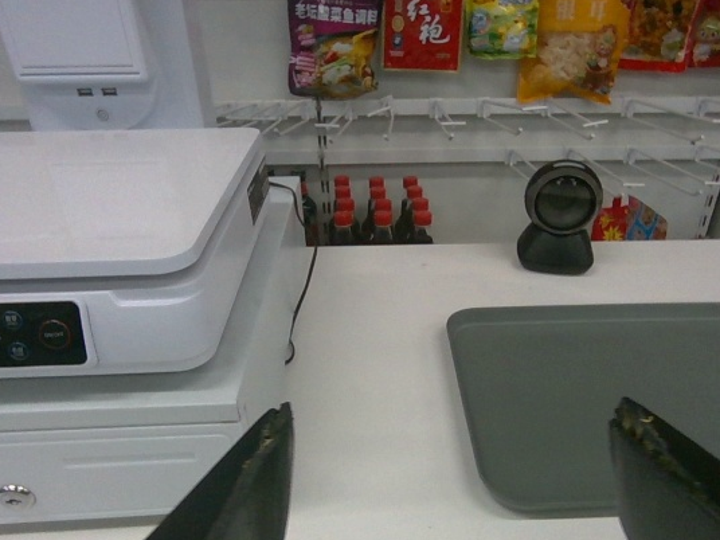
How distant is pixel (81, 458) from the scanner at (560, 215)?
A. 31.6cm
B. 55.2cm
B
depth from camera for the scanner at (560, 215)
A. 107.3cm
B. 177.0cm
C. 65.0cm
C
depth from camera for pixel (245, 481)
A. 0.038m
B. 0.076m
B
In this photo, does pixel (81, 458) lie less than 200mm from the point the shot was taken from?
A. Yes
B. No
B
